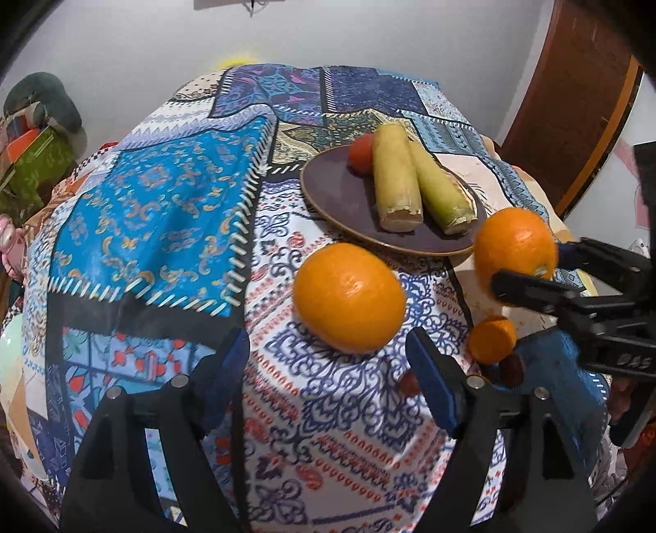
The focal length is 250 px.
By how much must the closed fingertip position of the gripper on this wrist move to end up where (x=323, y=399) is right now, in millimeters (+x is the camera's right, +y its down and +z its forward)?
(-3, 45, 3)

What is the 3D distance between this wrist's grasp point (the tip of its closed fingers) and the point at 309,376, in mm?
35

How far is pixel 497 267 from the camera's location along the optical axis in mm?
115

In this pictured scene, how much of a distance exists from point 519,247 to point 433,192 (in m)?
0.111

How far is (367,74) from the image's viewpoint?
0.449m

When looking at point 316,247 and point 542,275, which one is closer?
point 542,275

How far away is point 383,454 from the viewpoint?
11.2 centimetres

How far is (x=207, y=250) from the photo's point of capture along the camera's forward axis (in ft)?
0.595

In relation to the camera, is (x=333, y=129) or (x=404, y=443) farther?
(x=333, y=129)

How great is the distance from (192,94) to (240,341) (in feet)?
1.473

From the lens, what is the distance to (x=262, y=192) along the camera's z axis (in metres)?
0.224

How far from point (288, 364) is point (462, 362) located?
0.120m

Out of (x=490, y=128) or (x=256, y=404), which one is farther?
(x=490, y=128)

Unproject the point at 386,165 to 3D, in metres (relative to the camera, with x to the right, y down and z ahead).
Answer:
(0.049, -0.083, 0.198)

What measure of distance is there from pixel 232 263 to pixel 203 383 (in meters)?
0.121

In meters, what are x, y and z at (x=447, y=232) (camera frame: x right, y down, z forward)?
(0.102, -0.028, 0.199)

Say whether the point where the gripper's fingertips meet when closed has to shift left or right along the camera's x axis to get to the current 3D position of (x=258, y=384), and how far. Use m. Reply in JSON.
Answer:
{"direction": "left", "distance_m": 0.041}

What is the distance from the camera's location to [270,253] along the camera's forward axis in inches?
7.19

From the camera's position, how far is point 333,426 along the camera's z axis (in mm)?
124

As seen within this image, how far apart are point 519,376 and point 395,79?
593 millimetres

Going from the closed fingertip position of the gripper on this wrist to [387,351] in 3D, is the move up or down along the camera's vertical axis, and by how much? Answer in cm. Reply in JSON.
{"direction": "down", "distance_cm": 2.2}

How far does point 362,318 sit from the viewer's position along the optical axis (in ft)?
0.387

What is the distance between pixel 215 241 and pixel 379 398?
163 millimetres

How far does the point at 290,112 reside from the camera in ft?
1.139

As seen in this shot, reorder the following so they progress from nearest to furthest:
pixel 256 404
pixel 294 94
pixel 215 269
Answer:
pixel 256 404 < pixel 215 269 < pixel 294 94

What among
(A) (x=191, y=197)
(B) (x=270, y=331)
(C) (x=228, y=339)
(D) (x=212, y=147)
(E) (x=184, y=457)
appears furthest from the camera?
(D) (x=212, y=147)

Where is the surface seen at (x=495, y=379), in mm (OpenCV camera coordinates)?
(123, 85, 142)
